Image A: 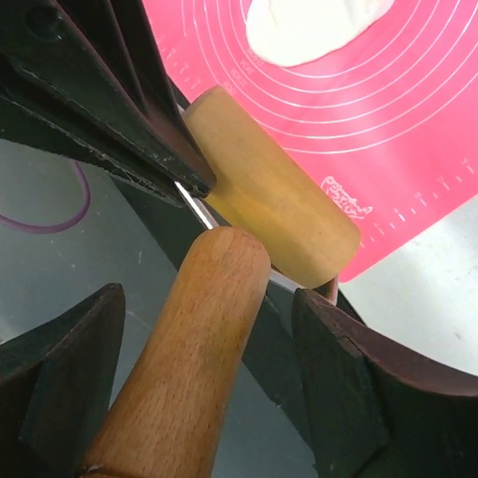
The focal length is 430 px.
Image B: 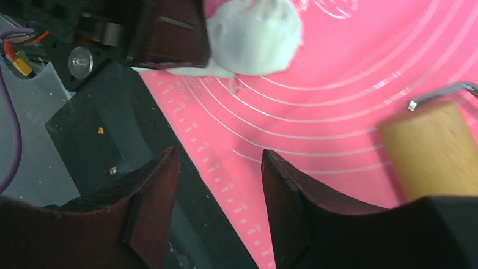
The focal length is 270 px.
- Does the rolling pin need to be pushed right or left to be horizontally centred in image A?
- Right.
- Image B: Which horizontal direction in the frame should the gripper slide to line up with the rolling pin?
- Right.
